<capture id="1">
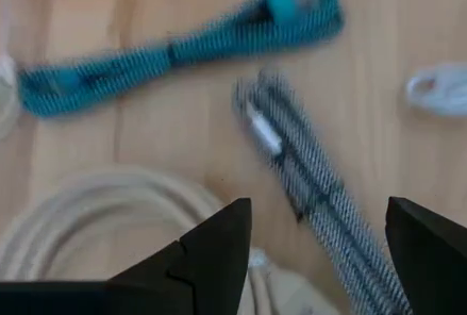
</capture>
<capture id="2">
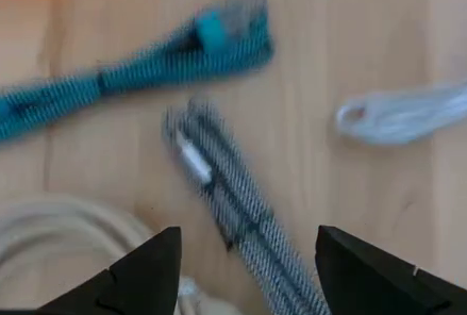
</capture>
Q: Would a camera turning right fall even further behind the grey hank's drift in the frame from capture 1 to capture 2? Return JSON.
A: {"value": "yes"}
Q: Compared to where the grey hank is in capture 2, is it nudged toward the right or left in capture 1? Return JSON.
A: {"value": "right"}
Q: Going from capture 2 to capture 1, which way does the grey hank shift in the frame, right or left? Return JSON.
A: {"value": "right"}
